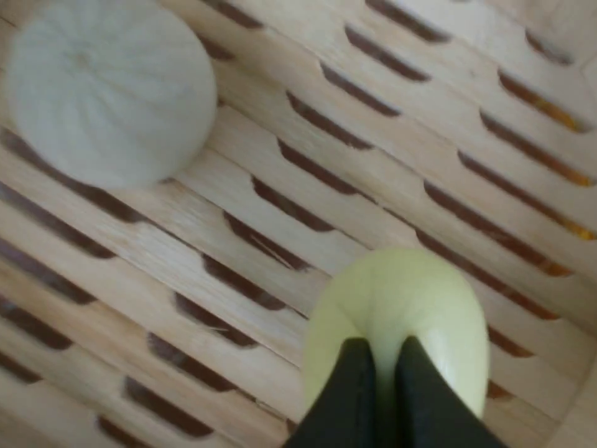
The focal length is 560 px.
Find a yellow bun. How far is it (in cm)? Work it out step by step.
Position in the image: (402, 296)
Endpoints: (309, 329), (487, 334)
Size in pixels = √((487 − 309)² + (334 − 329)²) = 178 px
Actual size ≈ 4.1 cm
Distance = focal length × actual size ÷ size in pixels = 560 × 4.1 ÷ 178 = 12.9 cm
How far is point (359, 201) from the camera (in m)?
0.18
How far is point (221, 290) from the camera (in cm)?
17.7
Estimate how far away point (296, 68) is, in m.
0.18
